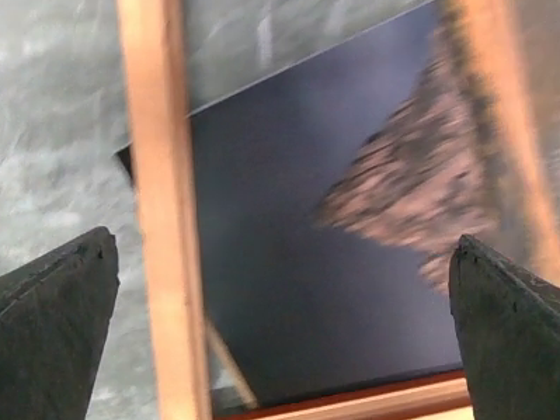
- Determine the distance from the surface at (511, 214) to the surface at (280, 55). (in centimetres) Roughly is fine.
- approx. 14 centimetres
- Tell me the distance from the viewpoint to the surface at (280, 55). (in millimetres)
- approx. 241 millimetres
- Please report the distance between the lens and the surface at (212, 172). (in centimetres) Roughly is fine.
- approx. 25 centimetres
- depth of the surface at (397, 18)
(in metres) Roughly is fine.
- approx. 0.24 metres
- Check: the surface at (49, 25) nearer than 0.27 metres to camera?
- yep
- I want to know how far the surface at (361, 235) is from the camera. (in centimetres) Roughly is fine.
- approx. 27 centimetres
